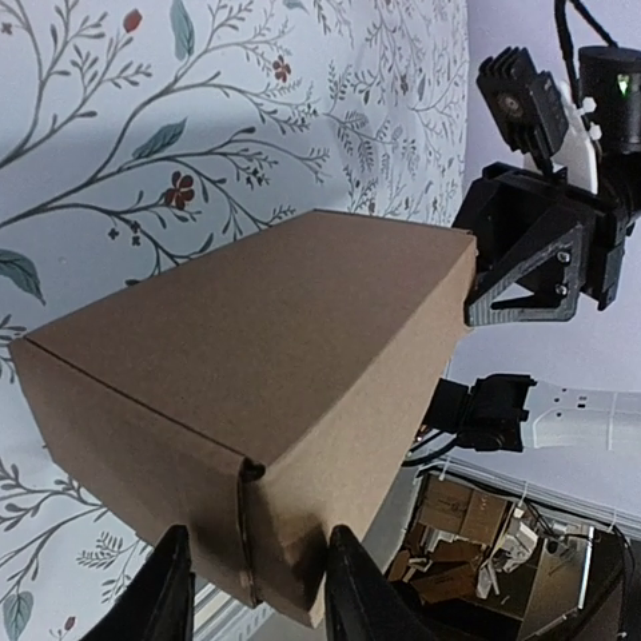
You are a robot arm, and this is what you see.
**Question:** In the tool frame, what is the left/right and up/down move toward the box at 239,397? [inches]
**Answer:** left by 0.2 inches; up by 1.2 inches

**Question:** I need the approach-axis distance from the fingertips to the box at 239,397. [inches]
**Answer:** 0.6 inches

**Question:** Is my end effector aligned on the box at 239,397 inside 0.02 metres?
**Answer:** no

